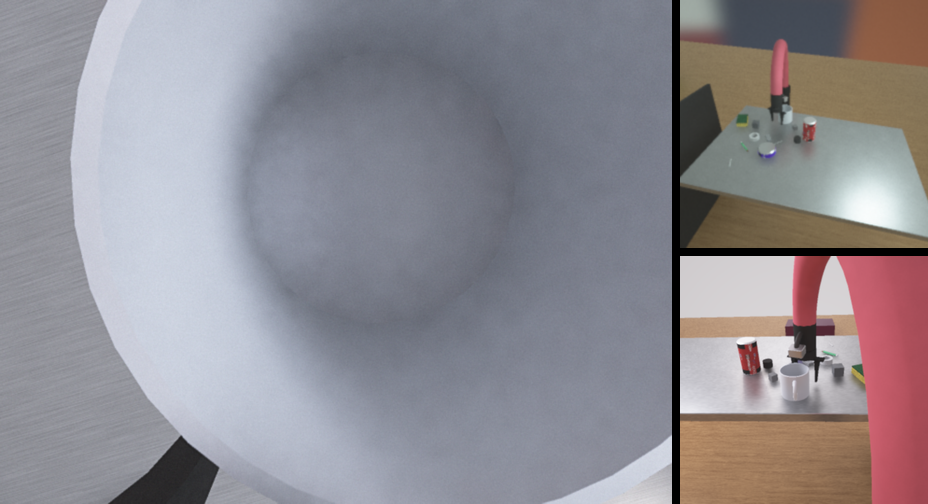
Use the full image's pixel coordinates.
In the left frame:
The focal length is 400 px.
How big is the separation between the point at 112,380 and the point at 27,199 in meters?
0.063

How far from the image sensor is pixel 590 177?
0.272 ft

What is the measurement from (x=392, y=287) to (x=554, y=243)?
1.83 inches

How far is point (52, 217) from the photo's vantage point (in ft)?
0.410

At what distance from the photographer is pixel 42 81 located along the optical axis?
0.389 ft

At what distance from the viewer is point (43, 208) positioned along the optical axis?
12.4 centimetres

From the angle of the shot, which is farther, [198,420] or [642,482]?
[642,482]

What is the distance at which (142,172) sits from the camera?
55mm

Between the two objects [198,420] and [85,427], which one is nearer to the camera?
[198,420]

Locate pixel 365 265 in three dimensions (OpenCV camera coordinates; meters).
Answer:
(0.009, 0.004, 0.123)

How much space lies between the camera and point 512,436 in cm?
6.4

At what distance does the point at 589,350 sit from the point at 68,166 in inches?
5.64

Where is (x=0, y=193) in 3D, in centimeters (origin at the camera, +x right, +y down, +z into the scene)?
(-10.4, -1.8, 12.4)

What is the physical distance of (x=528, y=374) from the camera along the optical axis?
7.6 cm

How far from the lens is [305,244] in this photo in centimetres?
12.2

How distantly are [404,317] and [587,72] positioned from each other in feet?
0.257
